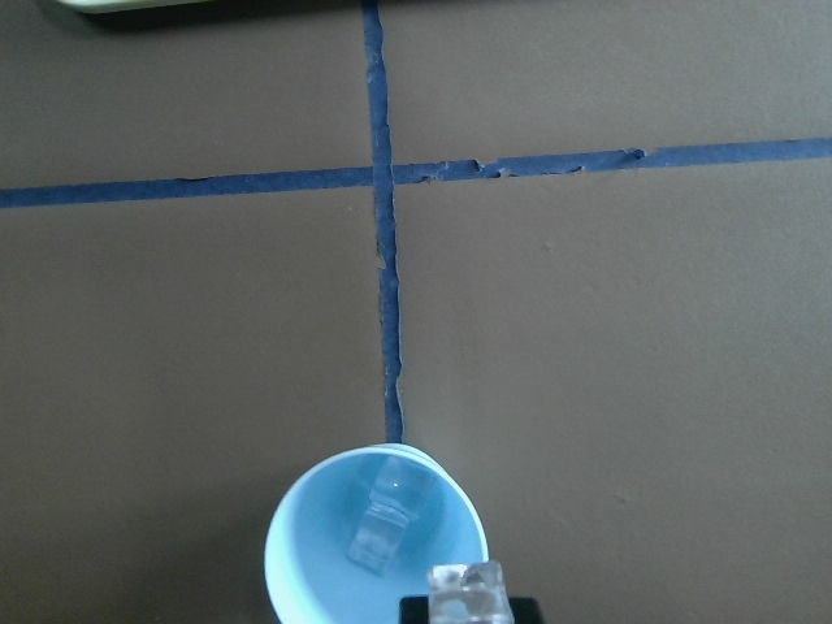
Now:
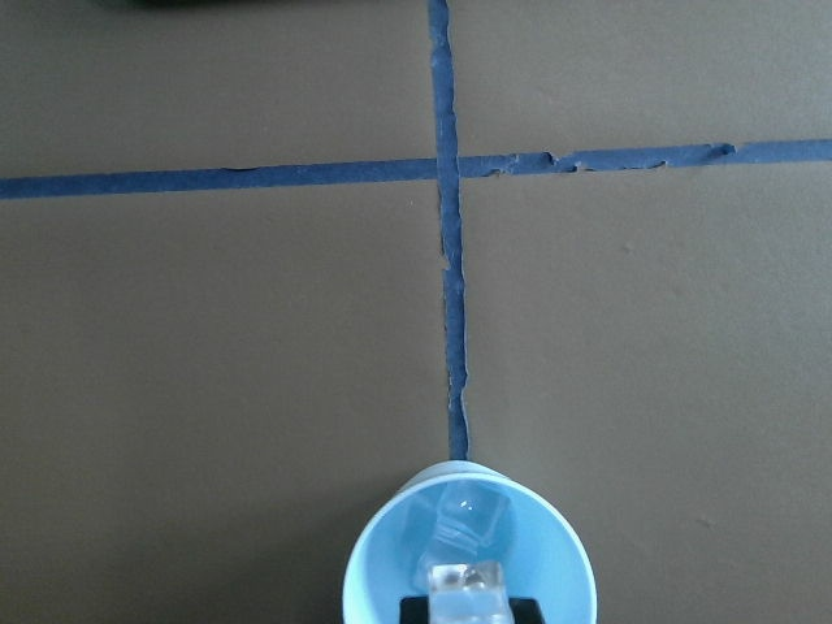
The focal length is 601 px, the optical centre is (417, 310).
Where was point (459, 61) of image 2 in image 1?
[393, 77]
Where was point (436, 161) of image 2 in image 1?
[371, 169]
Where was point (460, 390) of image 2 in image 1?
[395, 379]
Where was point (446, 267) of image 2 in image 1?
[382, 266]
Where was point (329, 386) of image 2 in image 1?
[275, 377]
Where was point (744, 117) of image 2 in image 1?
[655, 124]
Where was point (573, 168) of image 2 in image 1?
[498, 174]
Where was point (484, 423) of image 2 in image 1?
[416, 409]
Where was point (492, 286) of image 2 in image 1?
[423, 283]
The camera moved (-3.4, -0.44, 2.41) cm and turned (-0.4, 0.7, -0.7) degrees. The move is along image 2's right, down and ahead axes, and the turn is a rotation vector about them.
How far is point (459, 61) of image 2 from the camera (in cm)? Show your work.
Match in image 1: (393, 77)
Lens distortion: small
Without the rotation = (393, 77) rotated by (0.4, -0.7, 0.7) degrees = (388, 72)
Parallax in x = 388 - 459 = -71 px
Pixels from centre = 388 - 417 = -29 px
Depth = (focal length * move right - pixels from centre * move ahead) / parallax = (601 * (-3.4) - (-29) * 2.41) / (-71) = (-2043.4 - (-69.89)) / (-71) = -1973.51 / (-71) = 27.8 cm
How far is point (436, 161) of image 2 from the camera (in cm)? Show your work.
Match in image 1: (371, 169)
Lens distortion: small
Without the rotation = (371, 169) rotated by (0.4, -0.7, 0.7) degrees = (365, 164)
Parallax in x = 365 - 436 = -71 px
Pixels from centre = 365 - 417 = -52 px
Depth = (focal length * move right - pixels from centre * move ahead) / parallax = (601 * (-3.4) - (-52) * 2.41) / (-71) = (-2043.4 - (-125.32)) / (-71) = -1918.08 / (-71) = 27.0 cm
